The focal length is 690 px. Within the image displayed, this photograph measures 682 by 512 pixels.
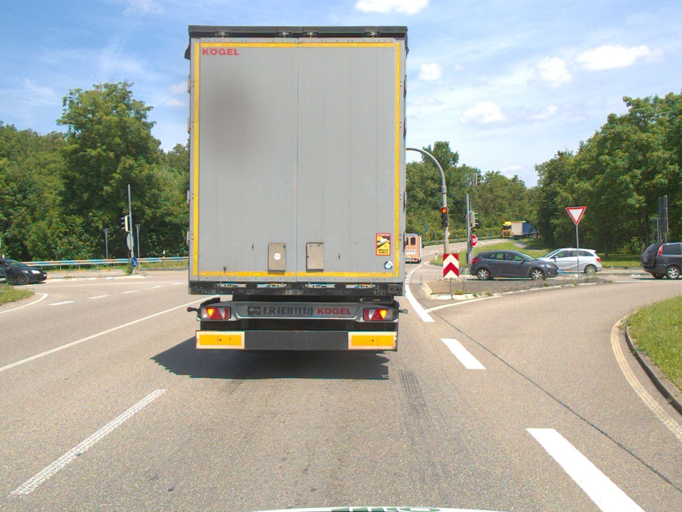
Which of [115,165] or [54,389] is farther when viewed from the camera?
[115,165]

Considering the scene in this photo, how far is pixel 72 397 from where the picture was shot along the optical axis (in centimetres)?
724

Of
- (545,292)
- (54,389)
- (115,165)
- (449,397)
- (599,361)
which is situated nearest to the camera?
(449,397)

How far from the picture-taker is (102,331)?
13324 millimetres

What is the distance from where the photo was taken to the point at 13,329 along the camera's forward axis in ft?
46.4

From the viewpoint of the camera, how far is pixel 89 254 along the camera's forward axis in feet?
183

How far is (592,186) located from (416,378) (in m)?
50.0

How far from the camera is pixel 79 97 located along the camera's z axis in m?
55.7

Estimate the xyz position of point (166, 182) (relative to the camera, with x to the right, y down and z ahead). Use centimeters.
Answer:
(-1565, -630, 6200)

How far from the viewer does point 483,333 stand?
508 inches

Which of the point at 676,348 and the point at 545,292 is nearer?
the point at 676,348

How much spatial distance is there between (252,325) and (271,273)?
119 cm

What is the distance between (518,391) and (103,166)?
182 feet

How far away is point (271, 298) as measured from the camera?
10.2m

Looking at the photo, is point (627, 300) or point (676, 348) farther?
point (627, 300)

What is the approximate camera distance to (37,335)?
41.9ft

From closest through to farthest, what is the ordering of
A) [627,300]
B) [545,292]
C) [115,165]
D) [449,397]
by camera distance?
1. [449,397]
2. [627,300]
3. [545,292]
4. [115,165]

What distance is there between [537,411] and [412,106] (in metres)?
3.49

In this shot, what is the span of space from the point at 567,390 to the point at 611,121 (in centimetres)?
5208

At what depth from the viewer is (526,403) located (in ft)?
22.7

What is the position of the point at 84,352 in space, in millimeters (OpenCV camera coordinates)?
(-3882, 1394, 10485)

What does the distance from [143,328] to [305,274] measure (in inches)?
271

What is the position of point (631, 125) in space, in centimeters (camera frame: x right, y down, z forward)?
(2268, -966, 5331)
